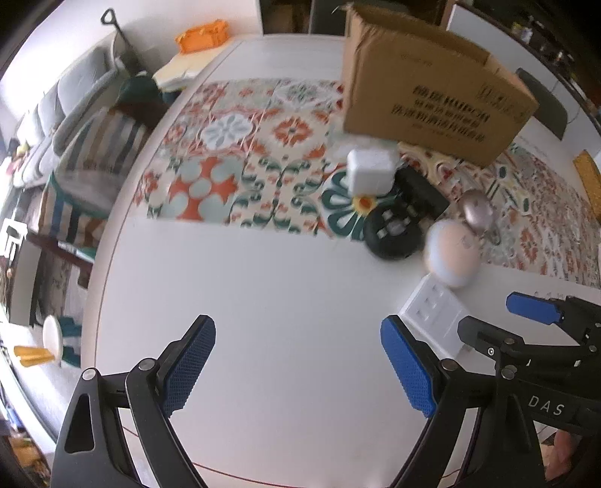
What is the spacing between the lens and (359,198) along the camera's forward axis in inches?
9.00

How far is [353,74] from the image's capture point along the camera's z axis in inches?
6.82

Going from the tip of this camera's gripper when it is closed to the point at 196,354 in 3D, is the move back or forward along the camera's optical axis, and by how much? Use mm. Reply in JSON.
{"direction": "back", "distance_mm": 44}

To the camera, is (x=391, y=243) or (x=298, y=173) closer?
(x=391, y=243)

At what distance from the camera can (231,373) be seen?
18.2 cm

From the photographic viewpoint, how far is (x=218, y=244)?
0.719ft

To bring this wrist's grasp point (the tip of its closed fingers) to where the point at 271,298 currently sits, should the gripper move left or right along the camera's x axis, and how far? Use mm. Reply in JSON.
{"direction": "left", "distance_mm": 23}

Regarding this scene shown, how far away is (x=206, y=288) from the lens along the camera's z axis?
0.206 m

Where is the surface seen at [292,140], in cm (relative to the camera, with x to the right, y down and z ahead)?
(-0.7, -14.1, 25.9)

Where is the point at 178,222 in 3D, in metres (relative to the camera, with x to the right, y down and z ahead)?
(-0.131, -0.036, 0.228)

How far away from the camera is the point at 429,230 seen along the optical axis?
7.76 inches

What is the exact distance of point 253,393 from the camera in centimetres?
17.6

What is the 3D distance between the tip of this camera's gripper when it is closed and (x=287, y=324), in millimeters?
70

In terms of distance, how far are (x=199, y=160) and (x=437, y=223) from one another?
0.282 m

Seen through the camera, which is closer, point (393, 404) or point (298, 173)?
point (393, 404)

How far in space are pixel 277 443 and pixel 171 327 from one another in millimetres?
151

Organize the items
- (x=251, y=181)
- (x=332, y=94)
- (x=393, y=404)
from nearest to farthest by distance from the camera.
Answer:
1. (x=393, y=404)
2. (x=251, y=181)
3. (x=332, y=94)

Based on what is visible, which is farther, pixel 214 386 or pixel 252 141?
pixel 252 141

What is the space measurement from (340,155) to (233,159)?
4.98 inches

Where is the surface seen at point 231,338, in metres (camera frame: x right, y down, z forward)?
(-0.059, 0.074, 0.192)

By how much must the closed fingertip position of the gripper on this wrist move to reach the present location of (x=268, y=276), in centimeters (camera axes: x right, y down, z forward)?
(-2.6, -1.6, 7.8)

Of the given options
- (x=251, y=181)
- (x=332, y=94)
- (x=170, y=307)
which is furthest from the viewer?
(x=332, y=94)

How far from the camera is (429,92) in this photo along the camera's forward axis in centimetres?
16.7

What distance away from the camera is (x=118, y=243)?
22.3 centimetres

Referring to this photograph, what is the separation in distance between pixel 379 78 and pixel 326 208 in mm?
151

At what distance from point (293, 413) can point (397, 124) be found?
1.066 ft
